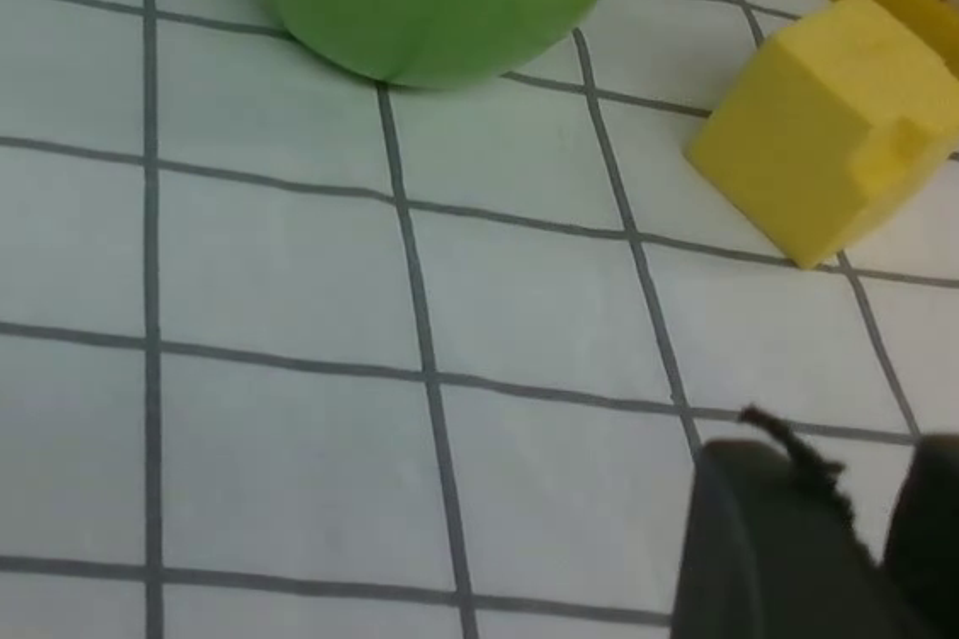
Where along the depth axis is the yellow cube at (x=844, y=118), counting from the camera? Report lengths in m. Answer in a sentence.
The yellow cube at (x=844, y=118) is at a depth of 0.287 m.
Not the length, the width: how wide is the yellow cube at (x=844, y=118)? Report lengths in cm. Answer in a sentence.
A gripper closing on the yellow cube at (x=844, y=118) needs an opening of about 4.7 cm.
